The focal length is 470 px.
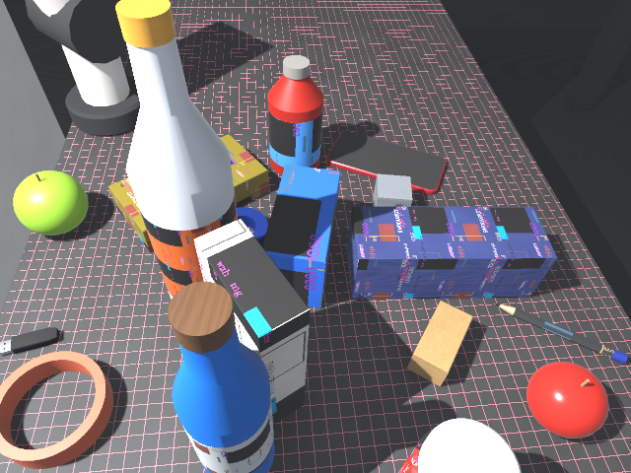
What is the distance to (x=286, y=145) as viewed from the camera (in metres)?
0.581

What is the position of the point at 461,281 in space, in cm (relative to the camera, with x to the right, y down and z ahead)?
(15.0, 4.6, 48.4)

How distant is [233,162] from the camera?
579mm

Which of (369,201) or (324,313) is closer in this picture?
(324,313)

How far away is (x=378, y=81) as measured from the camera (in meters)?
0.777

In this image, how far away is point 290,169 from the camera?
510mm

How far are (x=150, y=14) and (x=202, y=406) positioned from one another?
0.720 ft

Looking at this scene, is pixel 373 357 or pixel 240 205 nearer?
pixel 373 357

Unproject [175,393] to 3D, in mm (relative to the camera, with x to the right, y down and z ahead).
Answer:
(-83, 93, 280)

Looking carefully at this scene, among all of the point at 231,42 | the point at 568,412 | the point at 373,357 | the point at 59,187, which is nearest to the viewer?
the point at 568,412

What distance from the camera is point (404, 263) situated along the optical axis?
45.7 centimetres

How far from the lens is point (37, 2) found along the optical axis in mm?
530

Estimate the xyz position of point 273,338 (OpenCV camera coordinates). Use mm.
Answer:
(-26, 65, 299)

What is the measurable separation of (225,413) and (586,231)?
6.257 feet

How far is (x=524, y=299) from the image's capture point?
20.21 inches

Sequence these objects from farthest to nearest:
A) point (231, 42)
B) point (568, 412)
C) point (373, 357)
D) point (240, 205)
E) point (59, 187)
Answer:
point (231, 42), point (240, 205), point (59, 187), point (373, 357), point (568, 412)

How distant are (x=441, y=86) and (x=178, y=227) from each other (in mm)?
574

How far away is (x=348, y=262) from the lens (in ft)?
1.719

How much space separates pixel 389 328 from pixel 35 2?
536mm

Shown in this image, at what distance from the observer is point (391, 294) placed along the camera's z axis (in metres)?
0.498

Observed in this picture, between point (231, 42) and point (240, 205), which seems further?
point (231, 42)

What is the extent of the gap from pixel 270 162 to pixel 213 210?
287 millimetres

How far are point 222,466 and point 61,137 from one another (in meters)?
1.108
